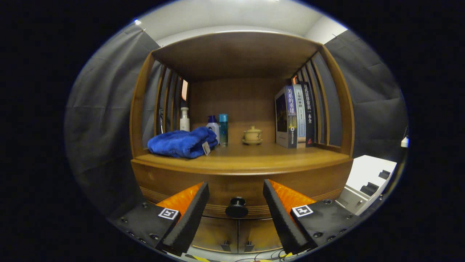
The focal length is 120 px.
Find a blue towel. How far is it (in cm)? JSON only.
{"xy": [181, 142], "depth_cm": 26.5}
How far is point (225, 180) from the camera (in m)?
0.20
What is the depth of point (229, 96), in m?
0.58
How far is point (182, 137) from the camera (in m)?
0.29
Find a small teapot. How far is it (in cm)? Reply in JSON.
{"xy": [252, 135], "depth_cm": 48.1}
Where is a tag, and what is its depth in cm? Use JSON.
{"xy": [206, 148], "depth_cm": 33.9}
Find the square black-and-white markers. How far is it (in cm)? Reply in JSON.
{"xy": [303, 210], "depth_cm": 6.1}
